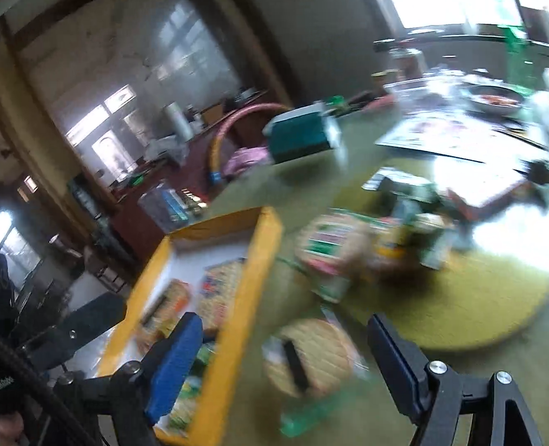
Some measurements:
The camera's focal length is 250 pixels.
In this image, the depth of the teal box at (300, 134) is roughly 486 millimetres.
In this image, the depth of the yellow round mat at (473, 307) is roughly 165 millimetres.
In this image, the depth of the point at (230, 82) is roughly 1528 millimetres.
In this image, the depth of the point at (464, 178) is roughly 240 millimetres.
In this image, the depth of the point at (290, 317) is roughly 282 millimetres.
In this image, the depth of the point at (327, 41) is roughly 1348 millimetres.
